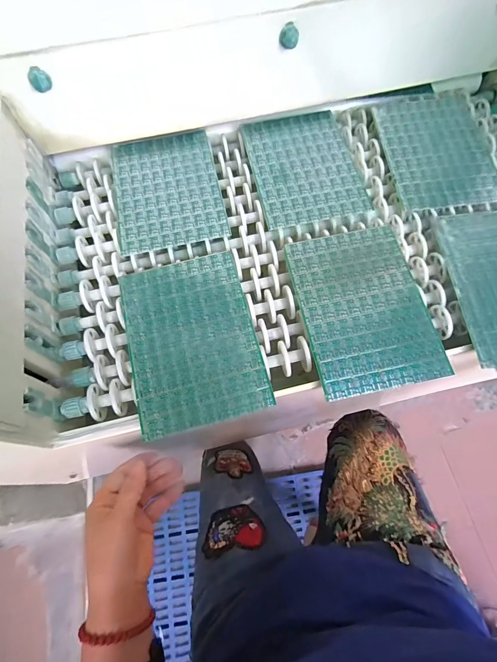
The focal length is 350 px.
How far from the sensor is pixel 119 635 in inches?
11.47

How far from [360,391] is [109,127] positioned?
0.488 metres

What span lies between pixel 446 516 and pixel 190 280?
4.228ft

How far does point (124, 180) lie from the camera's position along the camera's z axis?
19.54 inches

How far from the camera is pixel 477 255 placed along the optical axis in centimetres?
41.6

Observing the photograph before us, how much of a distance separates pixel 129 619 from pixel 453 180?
2.030ft

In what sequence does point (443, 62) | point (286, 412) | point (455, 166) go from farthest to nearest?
point (286, 412)
point (443, 62)
point (455, 166)

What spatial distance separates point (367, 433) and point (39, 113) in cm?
71.4

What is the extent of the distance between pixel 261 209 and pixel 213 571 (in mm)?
512

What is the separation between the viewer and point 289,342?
0.399m

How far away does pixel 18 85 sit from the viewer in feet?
1.403

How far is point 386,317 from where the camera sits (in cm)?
39.1

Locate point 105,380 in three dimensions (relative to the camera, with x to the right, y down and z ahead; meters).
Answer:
(-0.161, 0.056, 0.398)

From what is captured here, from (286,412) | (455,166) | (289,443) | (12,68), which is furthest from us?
(289,443)

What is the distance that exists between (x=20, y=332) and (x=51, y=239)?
174 mm

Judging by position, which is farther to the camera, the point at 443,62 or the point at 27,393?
the point at 443,62

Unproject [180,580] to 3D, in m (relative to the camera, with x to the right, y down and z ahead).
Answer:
(-0.110, 0.405, 0.555)

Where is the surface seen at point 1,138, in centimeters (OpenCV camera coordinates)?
(-28.2, -22.0, 41.4)

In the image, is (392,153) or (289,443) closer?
(392,153)

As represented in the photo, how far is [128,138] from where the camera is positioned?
1.712ft

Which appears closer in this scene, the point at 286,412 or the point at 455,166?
the point at 455,166

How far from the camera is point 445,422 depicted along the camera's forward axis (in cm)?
128.4

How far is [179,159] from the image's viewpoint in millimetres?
509
